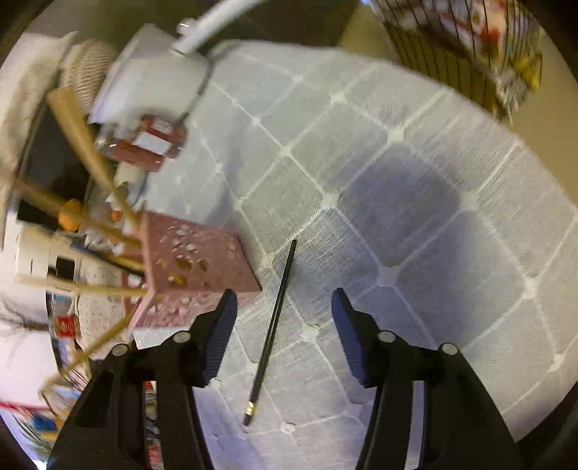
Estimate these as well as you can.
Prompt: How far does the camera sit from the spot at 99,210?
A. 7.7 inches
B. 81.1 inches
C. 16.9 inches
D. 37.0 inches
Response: C.

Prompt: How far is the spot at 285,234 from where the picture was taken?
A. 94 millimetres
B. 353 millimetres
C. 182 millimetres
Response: C.

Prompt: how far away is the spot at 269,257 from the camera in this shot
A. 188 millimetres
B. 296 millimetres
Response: A.

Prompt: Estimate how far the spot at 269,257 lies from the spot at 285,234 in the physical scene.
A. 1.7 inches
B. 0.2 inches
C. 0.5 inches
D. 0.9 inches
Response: D.

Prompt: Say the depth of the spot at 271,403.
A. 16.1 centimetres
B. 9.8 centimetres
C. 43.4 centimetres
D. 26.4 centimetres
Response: A.

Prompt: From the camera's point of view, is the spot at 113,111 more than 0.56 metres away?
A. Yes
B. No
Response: B.

